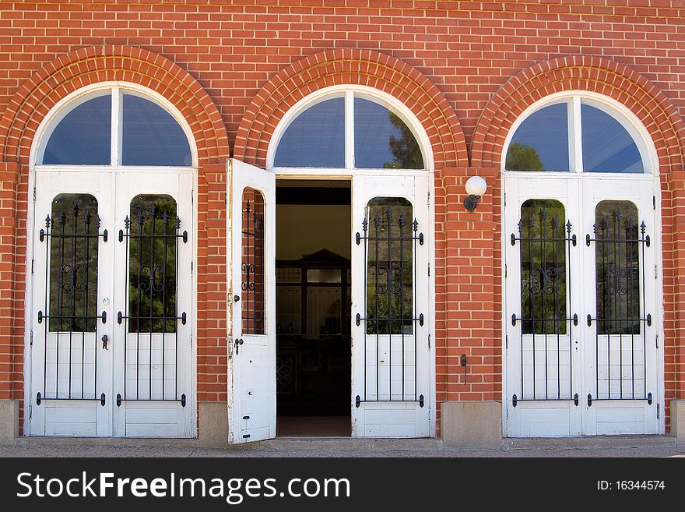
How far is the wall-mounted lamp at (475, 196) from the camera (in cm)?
737.1
